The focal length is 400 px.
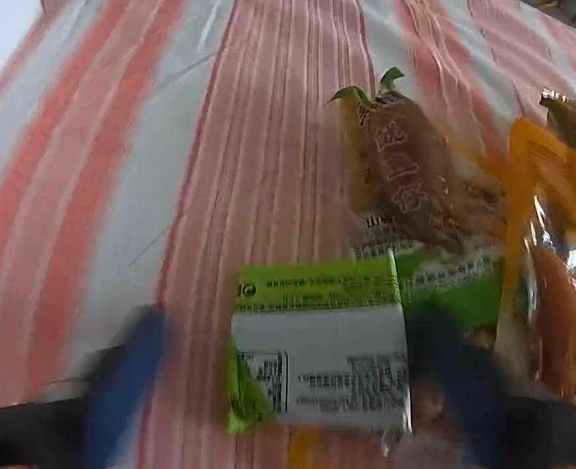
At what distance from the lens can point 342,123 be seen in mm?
184

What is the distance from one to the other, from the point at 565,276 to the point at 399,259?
0.206ft

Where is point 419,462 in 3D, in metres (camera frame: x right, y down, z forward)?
(0.045, 0.079, 0.117)

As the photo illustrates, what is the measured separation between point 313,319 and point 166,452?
0.06m

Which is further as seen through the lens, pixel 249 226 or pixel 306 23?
pixel 306 23

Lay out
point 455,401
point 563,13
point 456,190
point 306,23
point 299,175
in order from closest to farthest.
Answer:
point 455,401 → point 456,190 → point 299,175 → point 306,23 → point 563,13

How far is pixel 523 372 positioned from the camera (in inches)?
4.37

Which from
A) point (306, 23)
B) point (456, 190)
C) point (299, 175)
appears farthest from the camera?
point (306, 23)

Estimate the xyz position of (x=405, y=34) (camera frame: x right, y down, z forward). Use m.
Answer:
(0.078, -0.131, 0.233)

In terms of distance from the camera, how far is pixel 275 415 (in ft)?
0.36

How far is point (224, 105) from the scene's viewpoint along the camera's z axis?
0.578ft

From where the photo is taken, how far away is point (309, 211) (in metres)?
0.16

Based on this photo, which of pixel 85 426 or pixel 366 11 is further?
pixel 366 11

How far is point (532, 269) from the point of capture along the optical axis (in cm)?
12.0

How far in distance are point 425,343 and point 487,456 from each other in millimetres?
40

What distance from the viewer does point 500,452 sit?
0.07 m

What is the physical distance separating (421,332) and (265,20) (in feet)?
0.64

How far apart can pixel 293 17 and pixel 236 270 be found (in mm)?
165

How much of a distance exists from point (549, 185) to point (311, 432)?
4.87 inches

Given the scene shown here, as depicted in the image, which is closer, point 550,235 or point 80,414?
point 80,414

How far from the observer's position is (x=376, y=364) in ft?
0.36

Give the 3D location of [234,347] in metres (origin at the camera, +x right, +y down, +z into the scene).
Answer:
(-0.016, 0.035, 0.119)

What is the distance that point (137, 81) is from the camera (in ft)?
0.57
